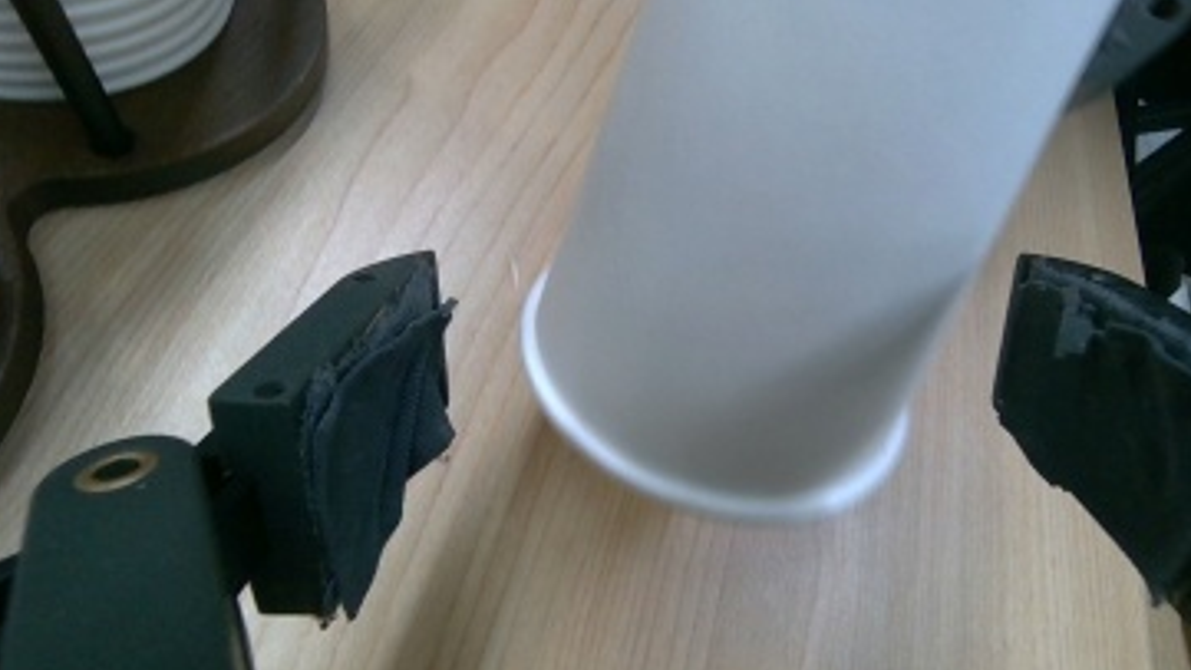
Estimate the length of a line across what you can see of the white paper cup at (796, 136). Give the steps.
True size: about 5.6 cm
Edge pixels: (627, 54), (994, 233)
Size in pixels = sqrt((994 - 627)^2 + (233 - 54)^2) = 408 px
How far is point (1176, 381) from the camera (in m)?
0.071
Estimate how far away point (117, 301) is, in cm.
14.6
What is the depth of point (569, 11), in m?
0.234
